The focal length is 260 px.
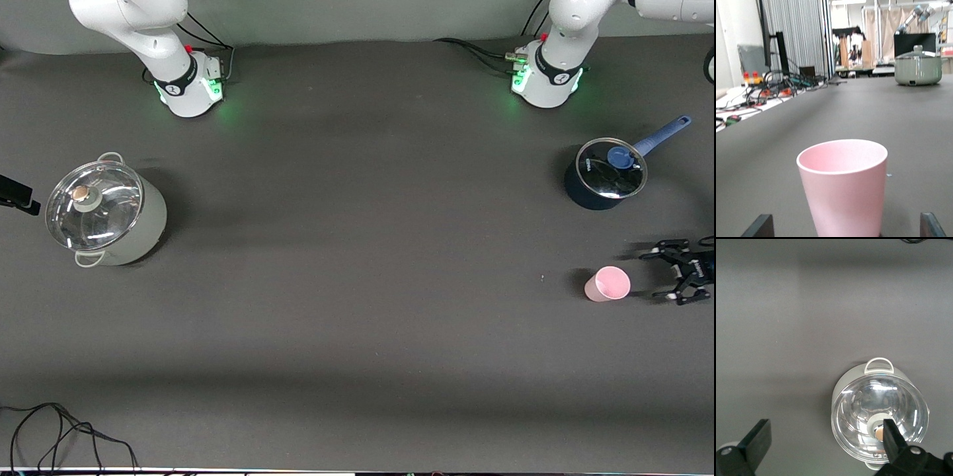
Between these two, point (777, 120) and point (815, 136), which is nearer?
point (815, 136)

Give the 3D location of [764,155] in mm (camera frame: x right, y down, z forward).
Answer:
(-124, 67, 468)

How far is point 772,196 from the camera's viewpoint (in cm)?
32.0

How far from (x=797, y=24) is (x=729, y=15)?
73.0 centimetres

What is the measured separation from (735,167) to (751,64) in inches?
103.69

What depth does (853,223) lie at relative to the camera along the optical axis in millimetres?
195

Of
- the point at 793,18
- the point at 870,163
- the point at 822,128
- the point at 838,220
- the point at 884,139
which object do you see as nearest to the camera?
the point at 838,220

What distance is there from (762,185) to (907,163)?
0.208 metres

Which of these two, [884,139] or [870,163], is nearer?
[870,163]

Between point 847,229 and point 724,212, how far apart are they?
166 mm

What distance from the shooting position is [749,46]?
285.1cm

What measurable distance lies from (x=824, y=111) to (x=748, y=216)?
54.7 cm

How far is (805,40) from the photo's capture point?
10.244 ft

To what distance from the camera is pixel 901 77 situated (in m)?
1.284

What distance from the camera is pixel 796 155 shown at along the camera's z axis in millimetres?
451

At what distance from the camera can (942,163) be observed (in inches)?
14.07

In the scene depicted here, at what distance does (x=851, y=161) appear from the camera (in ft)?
0.802

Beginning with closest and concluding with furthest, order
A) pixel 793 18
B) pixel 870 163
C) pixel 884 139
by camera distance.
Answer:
pixel 870 163
pixel 884 139
pixel 793 18

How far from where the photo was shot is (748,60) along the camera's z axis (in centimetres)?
281.2

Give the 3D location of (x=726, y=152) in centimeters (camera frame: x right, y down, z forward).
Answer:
(-20.6, 6.6, 51.1)

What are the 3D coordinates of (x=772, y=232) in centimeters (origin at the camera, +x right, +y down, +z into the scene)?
(-3.7, 6.8, 15.2)

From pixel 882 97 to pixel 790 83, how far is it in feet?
2.175

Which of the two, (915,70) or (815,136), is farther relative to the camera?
(915,70)
